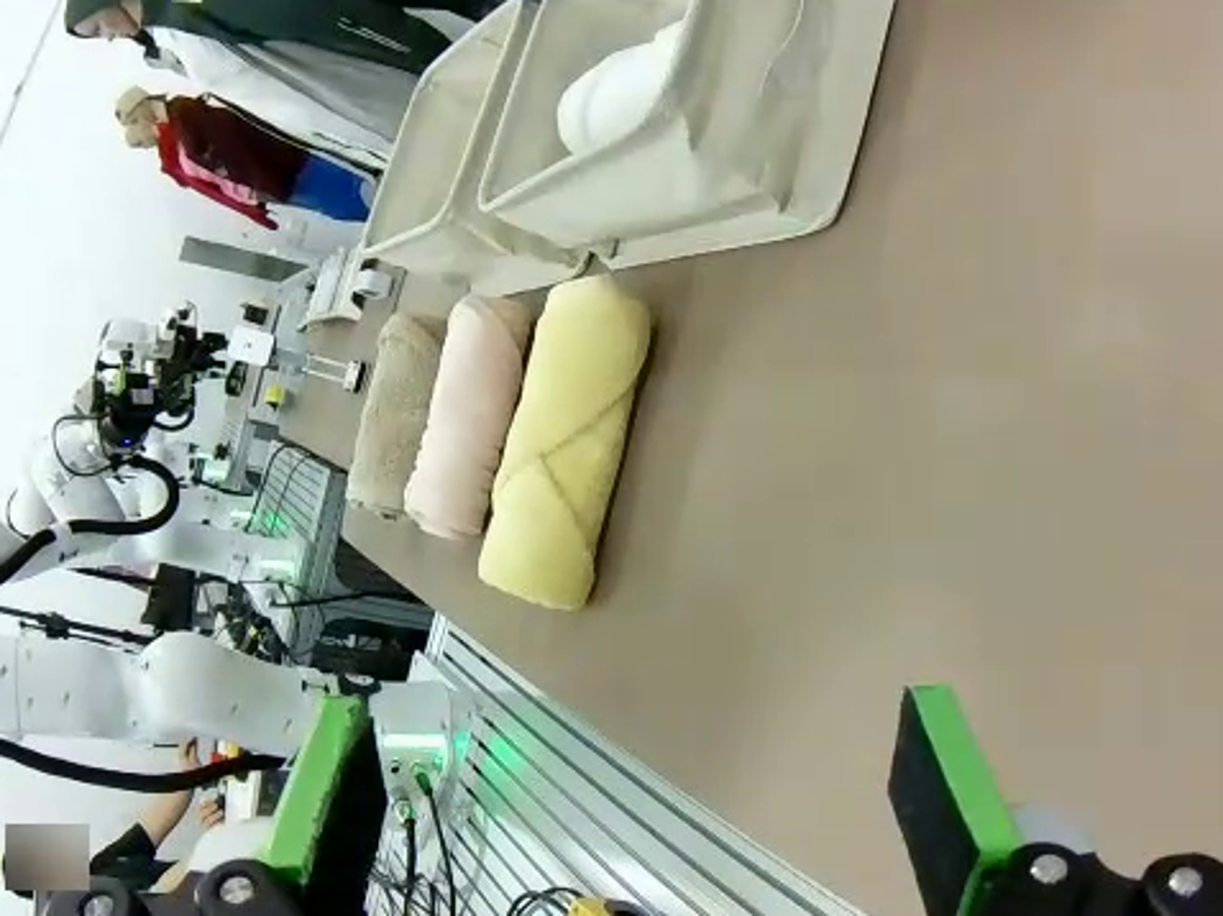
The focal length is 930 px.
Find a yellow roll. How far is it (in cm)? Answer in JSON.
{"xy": [561, 441], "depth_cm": 60.6}
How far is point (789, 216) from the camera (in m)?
0.505
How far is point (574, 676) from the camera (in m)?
0.630
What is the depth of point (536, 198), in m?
0.590
